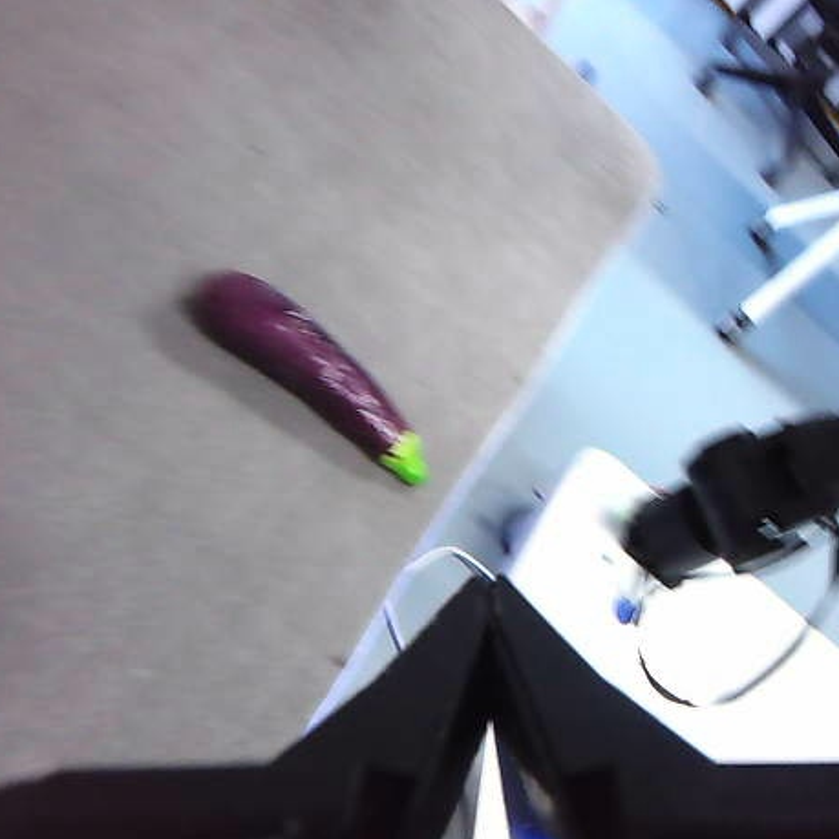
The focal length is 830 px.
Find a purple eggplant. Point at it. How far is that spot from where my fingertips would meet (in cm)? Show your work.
Where the fingertips would meet: pixel (493, 635), depth ≈ 12.3 cm
Purple eggplant: pixel (302, 368), depth ≈ 48.5 cm
Ahead = object depth − fingertip depth = 48.5 − 12.3 = 36.2 cm
Right of the fingertips ≈ -10.9 cm
Down from the fingertips ≈ -6.9 cm
Total distance = √(ahead² + right² + down²) = √(36.2² + (-10.9)² + (-6.9)²) = 38.4 cm
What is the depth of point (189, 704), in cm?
40.0
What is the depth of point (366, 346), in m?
0.548
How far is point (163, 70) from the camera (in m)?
0.555
